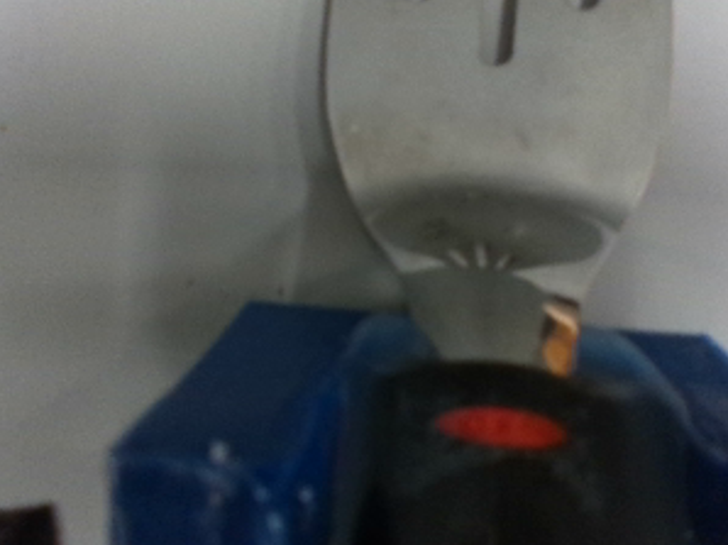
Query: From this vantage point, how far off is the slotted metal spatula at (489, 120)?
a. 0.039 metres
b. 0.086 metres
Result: b
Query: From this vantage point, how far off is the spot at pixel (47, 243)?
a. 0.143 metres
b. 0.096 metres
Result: b
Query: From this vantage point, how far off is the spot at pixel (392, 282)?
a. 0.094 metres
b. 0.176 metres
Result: a
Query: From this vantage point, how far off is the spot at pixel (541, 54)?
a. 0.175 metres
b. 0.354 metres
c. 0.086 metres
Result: c
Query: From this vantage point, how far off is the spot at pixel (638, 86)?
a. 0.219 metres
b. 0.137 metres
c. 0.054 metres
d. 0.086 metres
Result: d
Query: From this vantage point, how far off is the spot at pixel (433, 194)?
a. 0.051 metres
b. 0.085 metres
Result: b
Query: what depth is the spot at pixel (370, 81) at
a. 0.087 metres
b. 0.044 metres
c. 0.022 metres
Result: a
